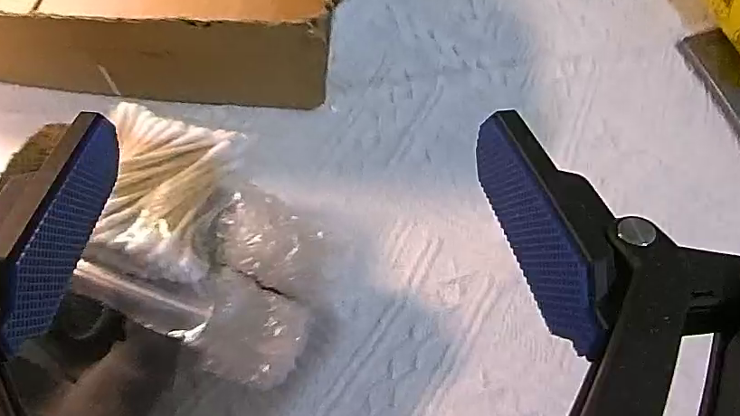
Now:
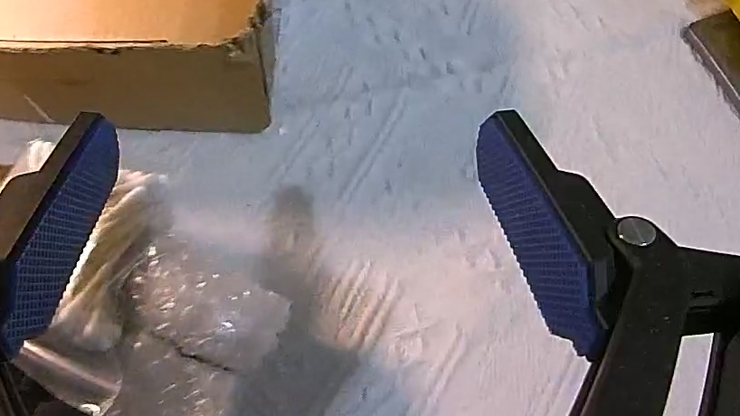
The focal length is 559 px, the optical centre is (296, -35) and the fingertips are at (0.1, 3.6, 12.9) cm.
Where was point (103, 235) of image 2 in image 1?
[186, 185]
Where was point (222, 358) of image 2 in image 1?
[296, 292]
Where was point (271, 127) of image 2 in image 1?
[325, 105]
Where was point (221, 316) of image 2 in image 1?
[297, 253]
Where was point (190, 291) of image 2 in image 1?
[273, 229]
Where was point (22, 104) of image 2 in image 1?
[94, 75]
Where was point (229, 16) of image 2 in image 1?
[286, 9]
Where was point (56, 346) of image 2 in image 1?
[148, 280]
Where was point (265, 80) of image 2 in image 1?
[325, 62]
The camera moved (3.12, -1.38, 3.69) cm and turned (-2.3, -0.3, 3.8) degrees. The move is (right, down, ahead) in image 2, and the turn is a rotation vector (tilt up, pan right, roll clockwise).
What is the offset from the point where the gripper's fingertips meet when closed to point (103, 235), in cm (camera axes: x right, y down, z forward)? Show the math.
Same point in image 1: (186, 185)
Lens distortion: too large to triangulate
Estimated depth ≈ 16.1 cm
Right of the camera ≈ -6.4 cm
Down from the camera ≈ 8.9 cm
Offset = (right, down, depth) − fingertips = (-6.4, 8.9, 16.1) − (0.1, 3.6, 12.9) = (-6.5, 5.3, 3.2) cm
Between the fingers? no
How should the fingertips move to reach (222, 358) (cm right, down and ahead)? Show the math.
Same point in image 1: (296, 292)
Lens distortion: too large to triangulate
Estimated depth ≈ 13.9 cm
Right of the camera ≈ -2.3 cm
Down from the camera ≈ 12.1 cm
Offset = (right, down, depth) − fingertips = (-2.3, 12.1, 13.9) − (0.1, 3.6, 12.9) = (-2.4, 8.5, 1.0) cm
Between the fingers? no
